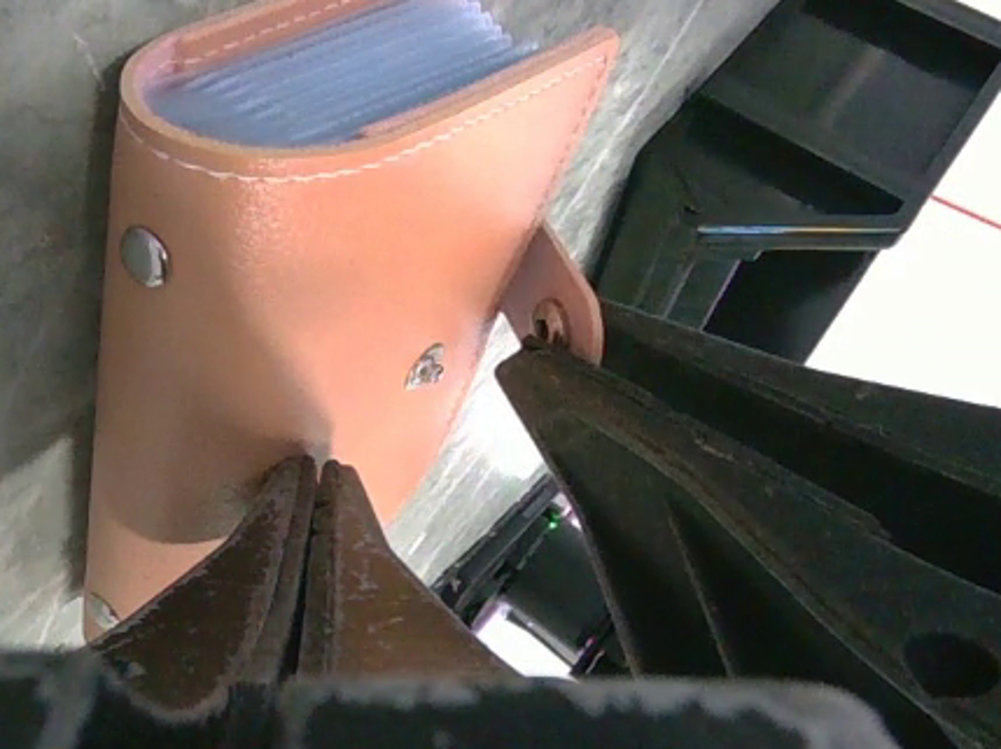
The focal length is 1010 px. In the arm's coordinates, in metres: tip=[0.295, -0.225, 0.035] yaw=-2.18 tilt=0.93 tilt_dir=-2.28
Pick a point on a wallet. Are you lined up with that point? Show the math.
Wallet: at (346, 127)
Where the gripper would land if lowered straight down: (182, 381)
Offset right in the picture ≈ 0.015 m
Offset up in the picture ≈ 0.056 m
Picture right, in the arm's axes = (cos(yaw), sin(yaw)) = (cos(-2.18), sin(-2.18)) = (-0.572, -0.820)
Picture up, in the arm's axes = (-sin(yaw), cos(yaw)) = (0.820, -0.572)
Move = offset right × picture right + offset up × picture up = 0.015 × (-0.572, -0.820) + 0.056 × (0.820, -0.572) = (0.037, -0.044) m
Goal = tip + move = (0.295, -0.225) + (0.037, -0.044) = (0.332, -0.269) m
Distance to move = √(0.037² + (-0.044)²) = 0.057 m
Lined up (within 0.02 m)? 0.057 ≥ 0.02, so no
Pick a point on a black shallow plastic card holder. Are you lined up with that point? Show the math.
Black shallow plastic card holder: at (787, 173)
Where the gripper would land if lowered straight down: (182, 381)
Offset right in the picture ≈ 0.204 m
Offset up in the picture ≈ -0.088 m, after correcting for the viewing angle (in raw pixels, the point is above the landing spot)
Picture right, in the arm's axes = (cos(yaw), sin(yaw)) = (cos(-2.18), sin(-2.18)) = (-0.572, -0.820)
Picture up, in the arm's axes = (-sin(yaw), cos(yaw)) = (0.820, -0.572)
Move = offset right × picture right + offset up × picture up = 0.204 × (-0.572, -0.820) + (-0.088) × (0.820, -0.572) = (-0.189, -0.117) m
Goal = tip + move = (0.295, -0.225) + (-0.189, -0.117) = (0.106, -0.342) m
Distance to move = √((-0.189)² + (-0.117)²) = 0.222 m
Lined up (within 0.02 m)? 0.222 ≥ 0.02, so no
